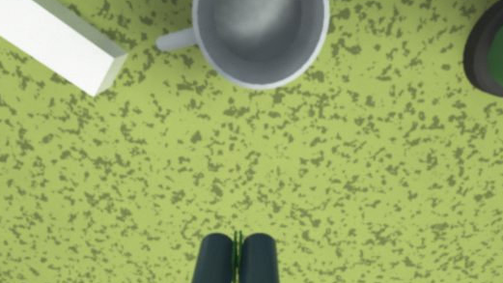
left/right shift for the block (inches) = left by 6.1
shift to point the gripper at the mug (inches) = right by 0.3, then up by 3.0
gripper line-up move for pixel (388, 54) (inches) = right by 5.2, then up by 1.8
